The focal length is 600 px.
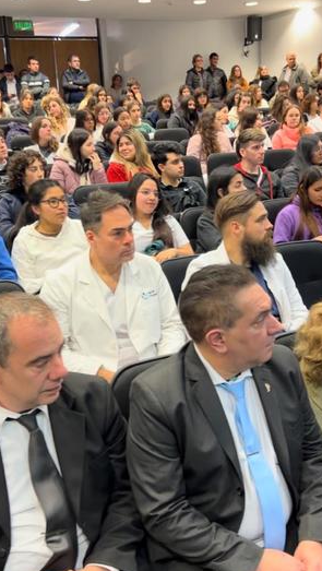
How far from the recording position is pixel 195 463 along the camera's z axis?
4.60 feet

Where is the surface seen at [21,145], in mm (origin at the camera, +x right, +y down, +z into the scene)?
(-1431, -1431, 6102)

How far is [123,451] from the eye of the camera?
150 centimetres

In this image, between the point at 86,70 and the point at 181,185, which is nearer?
the point at 181,185

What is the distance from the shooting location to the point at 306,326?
1.70 meters

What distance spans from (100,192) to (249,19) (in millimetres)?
13321

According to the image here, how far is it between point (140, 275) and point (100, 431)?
3.13 ft

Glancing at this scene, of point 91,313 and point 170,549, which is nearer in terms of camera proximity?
point 170,549

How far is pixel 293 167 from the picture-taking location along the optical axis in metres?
4.49

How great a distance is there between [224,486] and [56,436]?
0.41 metres

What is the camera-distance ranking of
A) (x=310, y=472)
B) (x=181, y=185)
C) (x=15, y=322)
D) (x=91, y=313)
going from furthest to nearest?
(x=181, y=185)
(x=91, y=313)
(x=310, y=472)
(x=15, y=322)

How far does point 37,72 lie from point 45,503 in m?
10.6

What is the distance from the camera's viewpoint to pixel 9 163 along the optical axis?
3947 millimetres

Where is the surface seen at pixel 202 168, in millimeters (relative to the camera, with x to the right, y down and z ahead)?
(383, -1080, 5524)

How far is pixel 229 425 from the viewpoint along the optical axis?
1.45 metres

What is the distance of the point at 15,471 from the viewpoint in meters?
1.35

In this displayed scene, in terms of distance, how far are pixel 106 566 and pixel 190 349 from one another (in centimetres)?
54

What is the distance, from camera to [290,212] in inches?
130

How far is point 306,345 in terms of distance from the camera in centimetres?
166

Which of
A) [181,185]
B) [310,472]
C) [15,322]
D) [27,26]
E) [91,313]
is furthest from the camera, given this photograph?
[27,26]

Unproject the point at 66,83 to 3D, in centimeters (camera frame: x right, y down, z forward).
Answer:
(-176, -374, 1104)

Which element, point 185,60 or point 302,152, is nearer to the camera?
point 302,152

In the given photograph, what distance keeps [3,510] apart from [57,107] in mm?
6066
